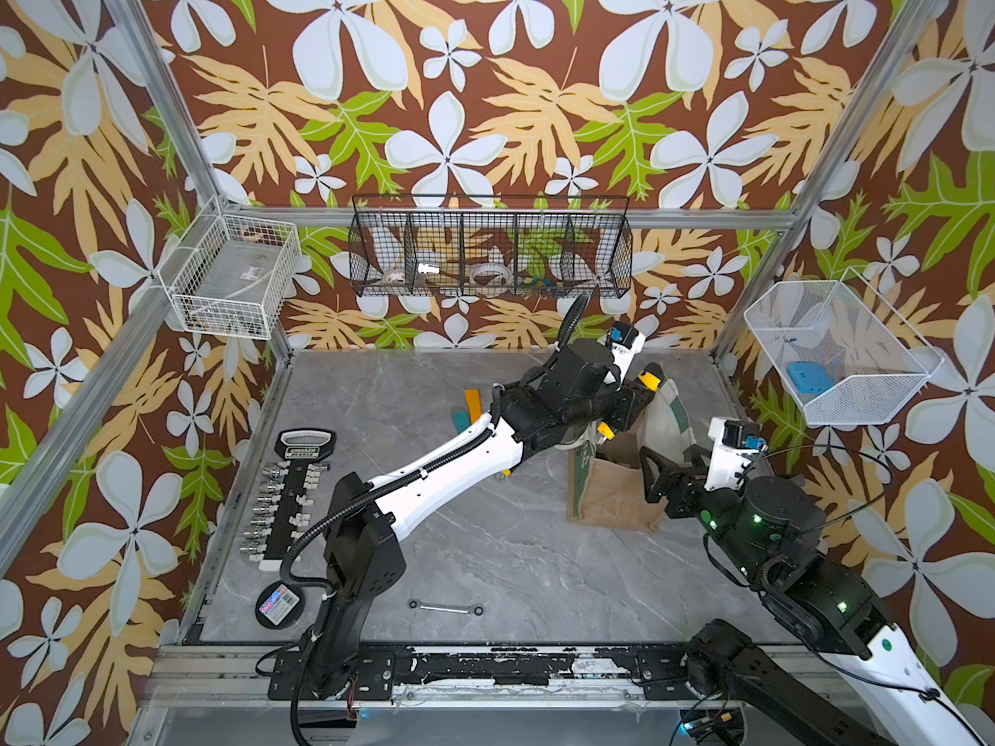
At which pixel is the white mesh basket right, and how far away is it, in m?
(844, 355), 0.833 m
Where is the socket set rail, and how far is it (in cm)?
(297, 451), 101.3 cm
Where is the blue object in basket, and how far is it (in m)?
(809, 378), 0.818 m
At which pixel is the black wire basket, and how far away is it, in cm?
(527, 245), 97.9 cm
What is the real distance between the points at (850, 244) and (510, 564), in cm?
86.1
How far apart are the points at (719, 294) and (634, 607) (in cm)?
76.9
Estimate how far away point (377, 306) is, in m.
1.161
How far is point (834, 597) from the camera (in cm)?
44.9
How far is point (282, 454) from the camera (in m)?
1.009
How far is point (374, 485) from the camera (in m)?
0.494
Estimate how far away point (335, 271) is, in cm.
106.7
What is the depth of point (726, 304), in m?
1.147
